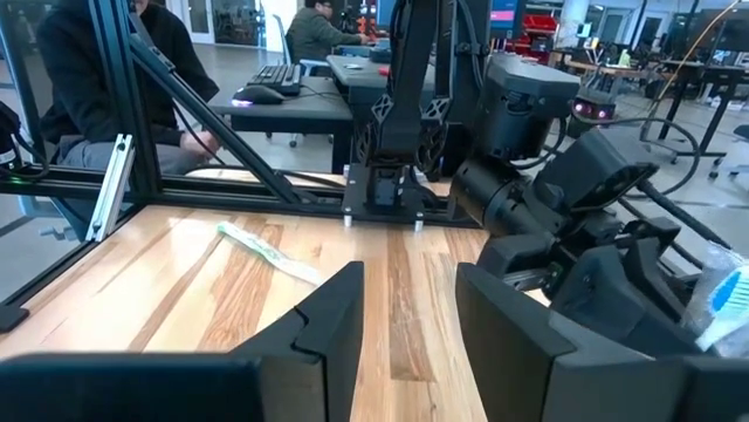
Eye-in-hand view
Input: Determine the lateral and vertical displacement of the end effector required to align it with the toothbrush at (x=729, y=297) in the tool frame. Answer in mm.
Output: right by 187 mm; down by 62 mm
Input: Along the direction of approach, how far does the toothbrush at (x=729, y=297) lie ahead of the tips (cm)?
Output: around 8.4 cm
